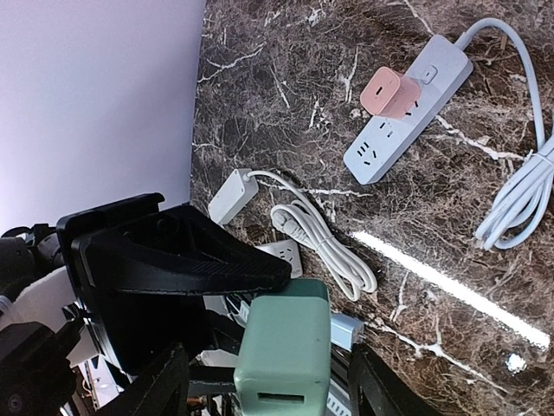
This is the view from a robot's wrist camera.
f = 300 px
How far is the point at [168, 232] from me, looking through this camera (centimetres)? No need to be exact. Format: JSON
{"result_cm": 14}

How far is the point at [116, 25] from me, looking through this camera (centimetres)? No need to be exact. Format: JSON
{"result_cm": 56}

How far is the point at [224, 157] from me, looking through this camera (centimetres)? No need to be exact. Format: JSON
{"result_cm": 60}

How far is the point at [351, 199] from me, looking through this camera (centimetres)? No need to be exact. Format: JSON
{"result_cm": 36}

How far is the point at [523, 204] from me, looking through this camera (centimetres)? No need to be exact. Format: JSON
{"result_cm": 16}

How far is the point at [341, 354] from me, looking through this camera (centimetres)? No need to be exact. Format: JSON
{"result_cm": 40}

